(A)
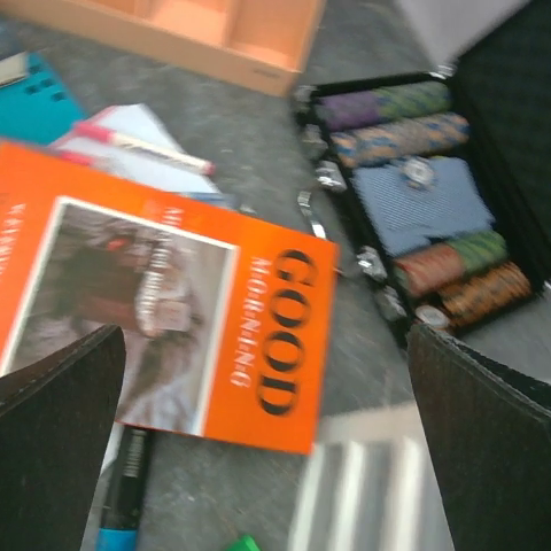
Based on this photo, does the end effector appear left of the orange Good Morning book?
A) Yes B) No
B
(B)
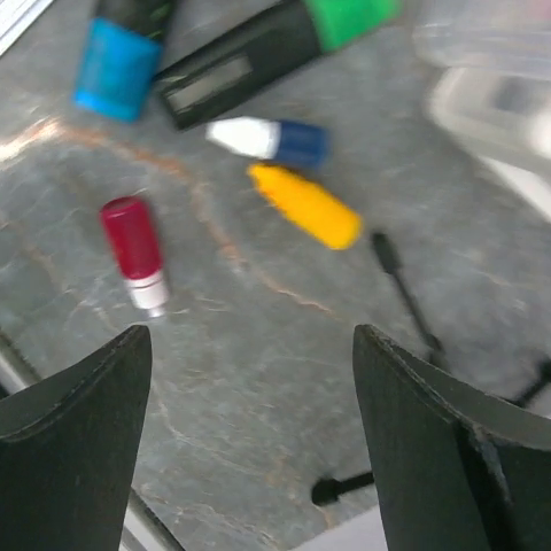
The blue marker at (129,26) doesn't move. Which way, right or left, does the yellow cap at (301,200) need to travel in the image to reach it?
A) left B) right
A
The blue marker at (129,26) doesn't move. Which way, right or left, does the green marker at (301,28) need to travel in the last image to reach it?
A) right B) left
B
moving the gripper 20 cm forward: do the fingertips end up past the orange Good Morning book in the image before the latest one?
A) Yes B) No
A
